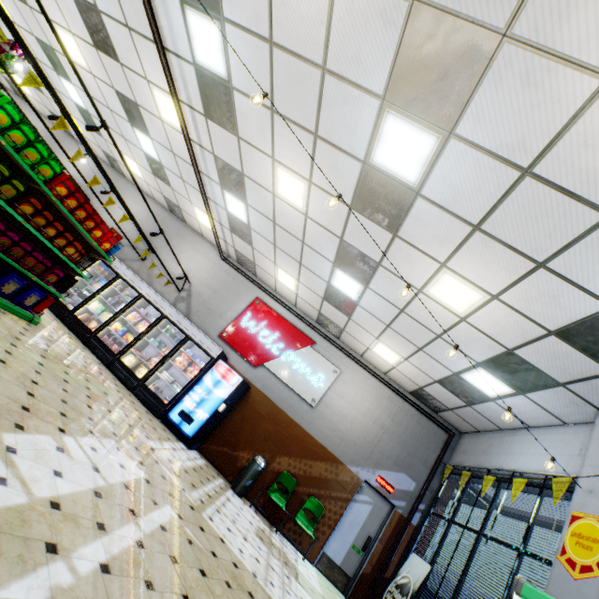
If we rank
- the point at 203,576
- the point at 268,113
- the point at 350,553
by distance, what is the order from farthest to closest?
1. the point at 350,553
2. the point at 268,113
3. the point at 203,576

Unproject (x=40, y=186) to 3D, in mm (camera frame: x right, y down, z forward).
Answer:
(-4108, -1790, 4754)

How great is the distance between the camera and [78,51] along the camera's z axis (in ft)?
24.5

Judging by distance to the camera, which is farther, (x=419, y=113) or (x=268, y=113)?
(x=268, y=113)

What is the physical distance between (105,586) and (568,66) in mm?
5279

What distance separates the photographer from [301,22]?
354 cm

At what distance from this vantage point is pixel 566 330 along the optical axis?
4.14 metres

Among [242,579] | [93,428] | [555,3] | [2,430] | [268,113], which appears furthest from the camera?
[268,113]

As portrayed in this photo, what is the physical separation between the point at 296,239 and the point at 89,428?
16.9 feet

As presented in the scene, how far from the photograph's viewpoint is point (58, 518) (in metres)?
2.27

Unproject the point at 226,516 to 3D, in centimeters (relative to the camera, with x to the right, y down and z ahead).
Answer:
(-131, 385, 532)

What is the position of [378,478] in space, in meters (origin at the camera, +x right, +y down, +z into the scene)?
(2.11, 4.79, 8.00)

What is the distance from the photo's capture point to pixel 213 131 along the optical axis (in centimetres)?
615

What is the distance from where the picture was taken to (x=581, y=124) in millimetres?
2625

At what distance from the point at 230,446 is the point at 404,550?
5.03m

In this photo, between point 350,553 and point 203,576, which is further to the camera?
point 350,553

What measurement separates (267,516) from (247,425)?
217 centimetres

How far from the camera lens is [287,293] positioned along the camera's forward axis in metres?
9.70

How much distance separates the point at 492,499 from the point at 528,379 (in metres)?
2.72

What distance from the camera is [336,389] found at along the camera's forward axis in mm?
8984

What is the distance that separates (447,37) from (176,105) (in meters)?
5.16

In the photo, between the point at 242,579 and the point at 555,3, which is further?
the point at 242,579

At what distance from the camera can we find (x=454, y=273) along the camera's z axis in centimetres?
471
